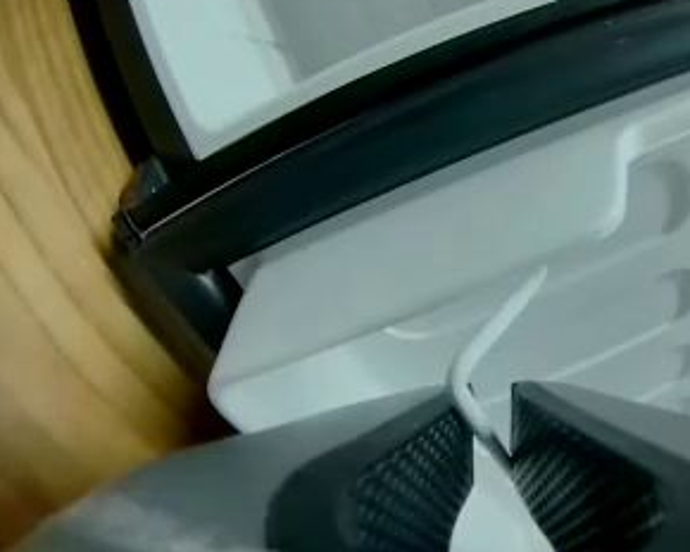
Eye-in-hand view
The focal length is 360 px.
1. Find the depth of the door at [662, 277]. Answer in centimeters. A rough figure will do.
12 cm
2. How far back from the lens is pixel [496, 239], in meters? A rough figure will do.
0.08 m
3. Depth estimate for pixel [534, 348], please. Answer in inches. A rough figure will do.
6 in
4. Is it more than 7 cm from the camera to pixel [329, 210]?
yes
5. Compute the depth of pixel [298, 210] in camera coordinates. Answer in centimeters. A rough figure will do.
13 cm
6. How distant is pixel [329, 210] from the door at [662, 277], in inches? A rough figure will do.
6 in
